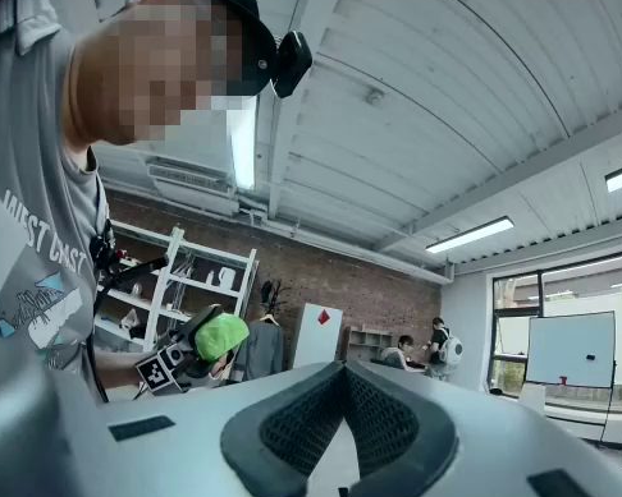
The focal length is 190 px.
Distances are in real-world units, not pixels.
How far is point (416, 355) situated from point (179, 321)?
13.728 feet

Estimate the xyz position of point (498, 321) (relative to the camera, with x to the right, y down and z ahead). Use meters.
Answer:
(3.407, 1.297, 2.388)

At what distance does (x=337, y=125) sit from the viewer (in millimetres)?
1532

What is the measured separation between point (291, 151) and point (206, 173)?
119.1 centimetres

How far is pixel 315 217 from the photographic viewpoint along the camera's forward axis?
3.170 metres

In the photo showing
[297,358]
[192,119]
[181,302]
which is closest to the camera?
[192,119]

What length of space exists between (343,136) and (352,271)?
228.6 centimetres

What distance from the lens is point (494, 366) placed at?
6.972 ft

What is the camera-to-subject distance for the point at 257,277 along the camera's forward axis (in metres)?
2.949

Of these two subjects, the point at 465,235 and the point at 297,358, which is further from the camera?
the point at 297,358

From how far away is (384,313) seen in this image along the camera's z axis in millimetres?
3254

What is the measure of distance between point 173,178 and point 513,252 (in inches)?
214.37

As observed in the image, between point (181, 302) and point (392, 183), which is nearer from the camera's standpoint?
point (392, 183)

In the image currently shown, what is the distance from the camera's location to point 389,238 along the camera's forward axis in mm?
3023

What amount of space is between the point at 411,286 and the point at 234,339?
12.912 ft

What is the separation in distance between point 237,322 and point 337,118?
1.686 m

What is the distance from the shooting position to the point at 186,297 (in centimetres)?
257.4

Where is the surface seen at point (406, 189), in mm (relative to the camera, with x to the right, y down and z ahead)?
(1051, -688, 1982)

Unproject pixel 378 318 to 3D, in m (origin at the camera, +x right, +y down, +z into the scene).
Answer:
(1.195, 1.273, 3.197)

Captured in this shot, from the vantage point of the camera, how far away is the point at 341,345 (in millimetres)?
2894

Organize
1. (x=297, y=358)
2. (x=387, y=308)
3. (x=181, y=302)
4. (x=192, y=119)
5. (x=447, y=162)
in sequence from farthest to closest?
(x=387, y=308), (x=181, y=302), (x=297, y=358), (x=192, y=119), (x=447, y=162)

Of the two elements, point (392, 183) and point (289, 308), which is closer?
point (392, 183)

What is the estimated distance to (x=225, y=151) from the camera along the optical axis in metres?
2.145
